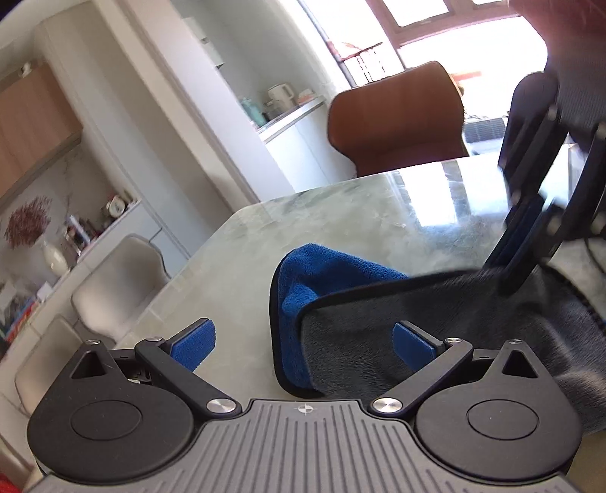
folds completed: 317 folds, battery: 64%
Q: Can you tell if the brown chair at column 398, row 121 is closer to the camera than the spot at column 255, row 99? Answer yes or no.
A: yes
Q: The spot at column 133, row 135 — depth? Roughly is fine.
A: Maybe 1157 mm.
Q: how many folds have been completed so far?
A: 317 folds have been completed.
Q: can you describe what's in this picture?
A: a gripper's view of a blue and grey cloth with dark edging on a shiny table, with another black gripper at the right, chairs around the table and a bright window behind.
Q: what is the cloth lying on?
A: it's lying on top of the shiny marble-look table.
